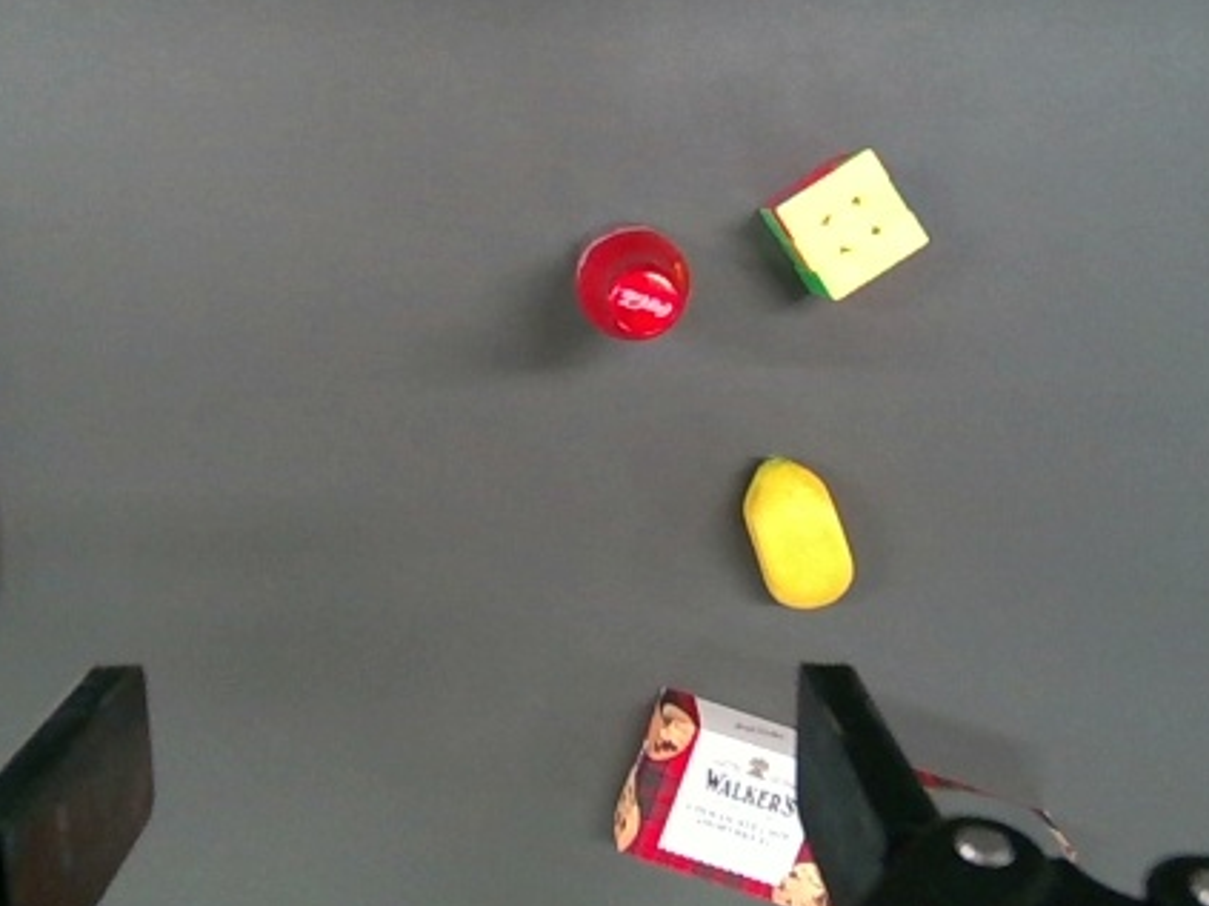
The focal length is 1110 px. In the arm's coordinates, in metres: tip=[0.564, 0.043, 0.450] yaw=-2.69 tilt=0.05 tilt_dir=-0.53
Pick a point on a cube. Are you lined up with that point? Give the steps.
Cube: pixel (844, 221)
Where the gripper would land: (541, 329)
Error right in the image: about 0.155 m
Error up in the image: about 0.058 m
Image right, in the arm's axes = (cos(yaw), sin(yaw)) = (cos(-2.69), sin(-2.69)) = (-0.900, -0.436)
Image up, in the arm's axes = (-sin(yaw), cos(yaw)) = (0.436, -0.900)
Move = error right * image right + error up * image up = 0.155 * (-0.900, -0.436) + 0.058 * (0.436, -0.900) = (-0.114, -0.120) m
Target = tip + move = (0.564, 0.043) + (-0.114, -0.120) = (0.450, -0.077) m
Length of the move = sqrt((-0.114)^2 + (-0.120)^2) = 0.166 m
Lined up (within 0.02 m)? 0.166 >= 0.02, so no
